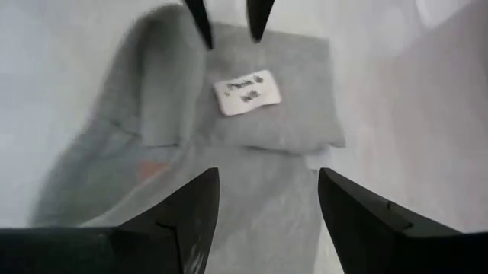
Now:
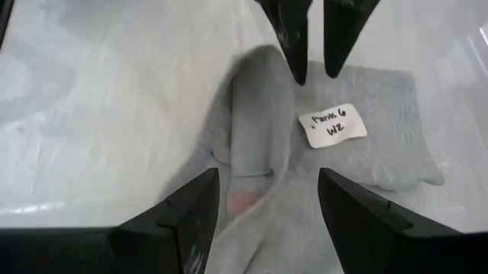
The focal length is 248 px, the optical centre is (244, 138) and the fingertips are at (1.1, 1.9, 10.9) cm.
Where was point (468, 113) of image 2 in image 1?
[376, 79]
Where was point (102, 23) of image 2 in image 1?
out of view
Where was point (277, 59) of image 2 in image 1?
[187, 19]
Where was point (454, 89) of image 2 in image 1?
[366, 56]
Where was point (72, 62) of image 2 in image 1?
out of view
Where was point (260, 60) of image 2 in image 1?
[169, 20]
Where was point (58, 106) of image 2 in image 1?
out of view
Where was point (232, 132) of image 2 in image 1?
[142, 101]
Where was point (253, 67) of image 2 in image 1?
[164, 27]
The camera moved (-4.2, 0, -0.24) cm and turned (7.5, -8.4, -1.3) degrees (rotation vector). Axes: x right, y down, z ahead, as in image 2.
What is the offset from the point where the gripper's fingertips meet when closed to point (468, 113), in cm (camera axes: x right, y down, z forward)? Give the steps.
Same point in image 1: (376, 79)
Lens distortion: small
Corrected for the turn = (376, 79) rotated by (-7.5, 8.4, 1.3) degrees = (424, 112)
Shift in x = 424 - 468 = -44 px
Pixels from centre = 424 - 244 = 180 px
Depth = (focal length * move right - pixels from centre * move ahead) / shift = (248 * (-4.2) - 180 * (-0.24)) / (-44) = (-1041.6 - (-43.2)) / (-44) = -998.4 / (-44) = 22.7 cm
Right of the camera: about 20.8 cm
Down from the camera: about -2.3 cm
From the fingertips = (right, down, depth) - fingertips = (20.8, -2.3, 22.7) - (1.1, 1.9, 10.9) = (19.7, -4.2, 11.8) cm
Between the fingers? no
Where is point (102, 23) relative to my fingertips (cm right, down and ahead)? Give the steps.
Same point in image 1: out of view, so can't triangulate
Depth by eye: about 24.8 cm
Right of the camera: about -14.4 cm
Down from the camera: about -11.7 cm
From the fingertips = (right, down, depth) - fingertips = (-14.4, -11.7, 24.8) - (1.1, 1.9, 10.9) = (-15.5, -13.6, 13.9) cm
Between the fingers? no
